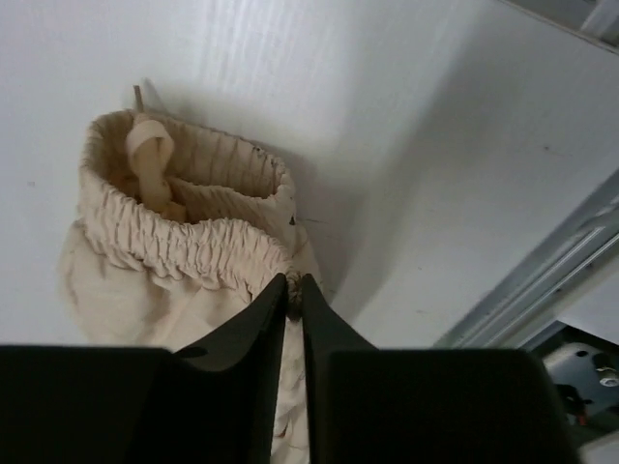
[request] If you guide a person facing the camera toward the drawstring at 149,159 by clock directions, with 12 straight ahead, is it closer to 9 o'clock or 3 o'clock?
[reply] 3 o'clock
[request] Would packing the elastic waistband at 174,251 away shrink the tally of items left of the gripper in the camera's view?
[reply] yes
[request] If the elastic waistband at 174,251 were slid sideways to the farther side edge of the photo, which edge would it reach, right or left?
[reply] right
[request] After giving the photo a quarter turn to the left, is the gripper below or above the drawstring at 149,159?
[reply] above
